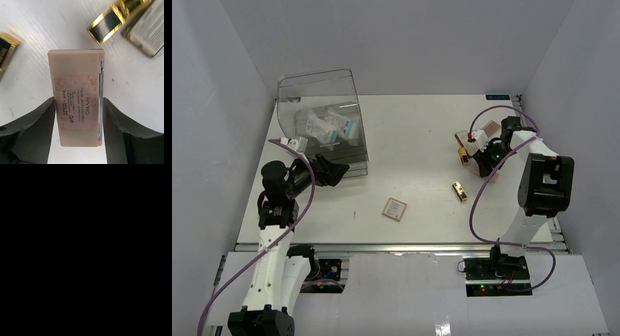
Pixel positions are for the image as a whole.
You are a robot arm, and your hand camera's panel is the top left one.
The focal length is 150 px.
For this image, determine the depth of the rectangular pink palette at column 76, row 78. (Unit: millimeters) Roughly 128 millimeters from the viewpoint.
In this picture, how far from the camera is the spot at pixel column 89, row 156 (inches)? 10.6 inches.
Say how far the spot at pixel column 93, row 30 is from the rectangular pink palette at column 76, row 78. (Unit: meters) Around 0.070 meters.
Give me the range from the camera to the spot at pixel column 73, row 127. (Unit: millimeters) The spot at pixel column 73, row 127 sits about 149 millimeters away.
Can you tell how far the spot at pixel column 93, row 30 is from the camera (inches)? The spot at pixel column 93, row 30 sits about 6.7 inches away.
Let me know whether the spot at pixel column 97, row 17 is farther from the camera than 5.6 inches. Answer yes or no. yes
